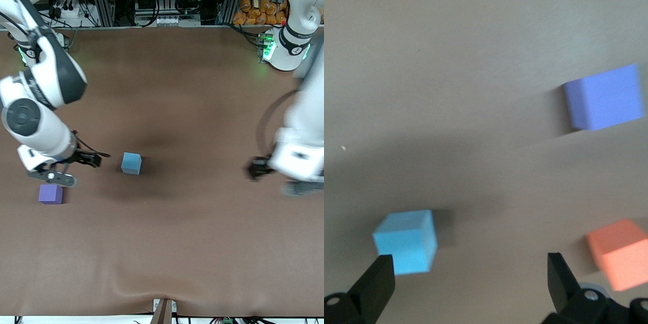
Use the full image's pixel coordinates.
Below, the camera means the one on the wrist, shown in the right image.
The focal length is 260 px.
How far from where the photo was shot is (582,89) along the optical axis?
28.4 cm

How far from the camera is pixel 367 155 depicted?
0.354 meters

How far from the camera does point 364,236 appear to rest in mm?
380

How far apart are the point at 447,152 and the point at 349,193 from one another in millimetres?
150

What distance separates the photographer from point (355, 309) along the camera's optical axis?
0.101 metres

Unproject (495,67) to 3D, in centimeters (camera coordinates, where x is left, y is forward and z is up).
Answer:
(-1.2, 33.1, 11.9)

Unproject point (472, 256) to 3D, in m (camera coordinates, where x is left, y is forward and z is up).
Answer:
(0.021, 0.391, -0.141)

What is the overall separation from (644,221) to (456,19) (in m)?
0.382

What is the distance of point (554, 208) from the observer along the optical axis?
0.375m

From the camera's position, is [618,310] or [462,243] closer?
[618,310]

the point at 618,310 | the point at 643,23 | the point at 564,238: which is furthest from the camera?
the point at 564,238

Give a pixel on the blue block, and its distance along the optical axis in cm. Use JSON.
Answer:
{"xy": [407, 240], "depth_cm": 31.7}

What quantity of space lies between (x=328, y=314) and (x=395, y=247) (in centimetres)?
23.3

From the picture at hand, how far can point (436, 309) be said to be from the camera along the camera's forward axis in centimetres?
41.2

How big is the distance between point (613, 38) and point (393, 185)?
34.7 centimetres

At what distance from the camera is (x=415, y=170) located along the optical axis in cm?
36.0

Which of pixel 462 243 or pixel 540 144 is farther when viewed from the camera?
pixel 462 243

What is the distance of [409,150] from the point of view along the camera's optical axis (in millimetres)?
353
